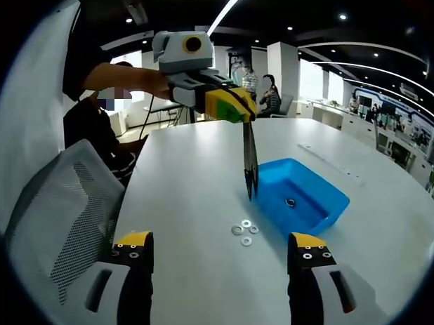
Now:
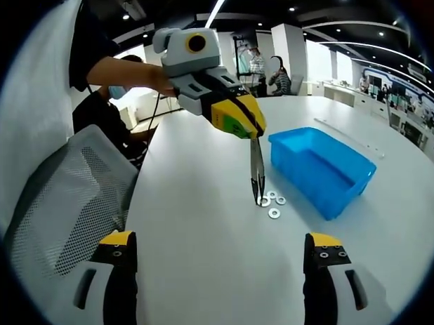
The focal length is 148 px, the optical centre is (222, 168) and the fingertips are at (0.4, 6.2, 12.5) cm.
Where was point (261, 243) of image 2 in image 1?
[233, 267]
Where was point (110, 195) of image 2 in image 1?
[99, 208]
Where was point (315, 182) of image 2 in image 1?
[288, 213]
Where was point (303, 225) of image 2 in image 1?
[272, 254]
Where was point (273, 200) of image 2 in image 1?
[246, 229]
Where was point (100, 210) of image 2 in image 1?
[90, 222]
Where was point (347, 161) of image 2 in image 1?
[322, 194]
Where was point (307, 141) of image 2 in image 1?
[285, 171]
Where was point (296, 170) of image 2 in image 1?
[271, 201]
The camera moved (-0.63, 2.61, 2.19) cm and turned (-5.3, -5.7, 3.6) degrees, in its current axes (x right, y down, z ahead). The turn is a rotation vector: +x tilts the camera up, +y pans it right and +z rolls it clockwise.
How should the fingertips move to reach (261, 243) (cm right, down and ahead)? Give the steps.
In image 1: (233, 267)
Lens distortion: too large to triangulate
Depth: about 14.5 cm
Right of the camera: about 4.3 cm
Down from the camera: about 8.3 cm
Offset = (right, down, depth) - fingertips = (4.3, 8.3, 14.5) - (0.4, 6.2, 12.5) = (3.9, 2.1, 2.0) cm
Between the fingers? no
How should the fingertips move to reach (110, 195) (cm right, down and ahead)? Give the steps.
In image 1: (99, 208)
Lens distortion: too large to triangulate
Depth: about 21.6 cm
Right of the camera: about -20.8 cm
Down from the camera: about 5.1 cm
Offset = (right, down, depth) - fingertips = (-20.8, 5.1, 21.6) - (0.4, 6.2, 12.5) = (-21.2, -1.1, 9.1) cm
Between the fingers? no
